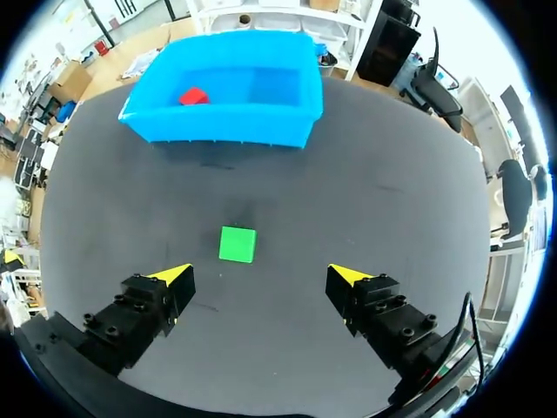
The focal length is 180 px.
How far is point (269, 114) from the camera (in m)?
0.14
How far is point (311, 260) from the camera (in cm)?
17.9
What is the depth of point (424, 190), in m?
0.19
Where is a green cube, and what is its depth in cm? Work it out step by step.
Location: (237, 239)
Edge pixels: (220, 242), (254, 247)
Apparent size = sqrt((254 - 220)**2 + (247 - 242)**2) = 34 px
Actual size ~ 3.0 cm
Distance from the camera = focal length * actual size / apparent size = 180 * 3.0 / 34 = 15.9 cm
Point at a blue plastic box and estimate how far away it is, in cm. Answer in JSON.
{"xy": [258, 76], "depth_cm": 23.0}
